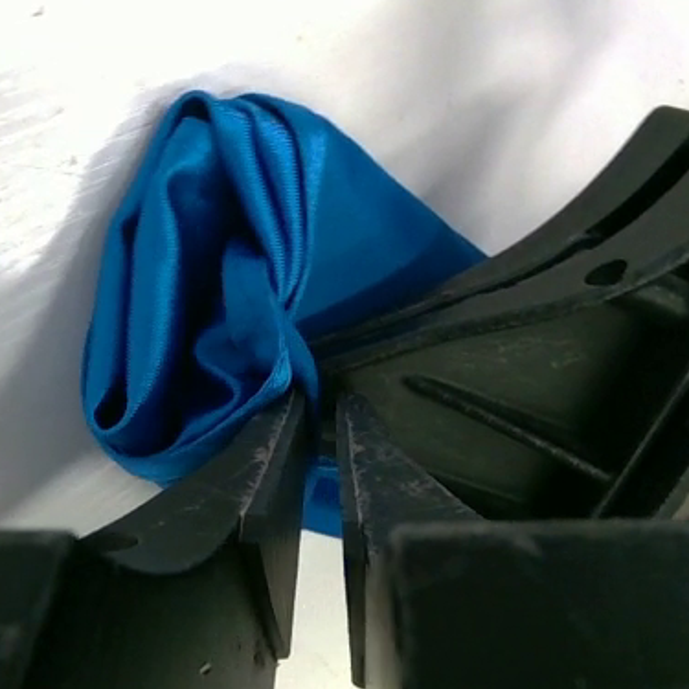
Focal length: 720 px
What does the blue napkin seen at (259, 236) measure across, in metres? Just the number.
0.054
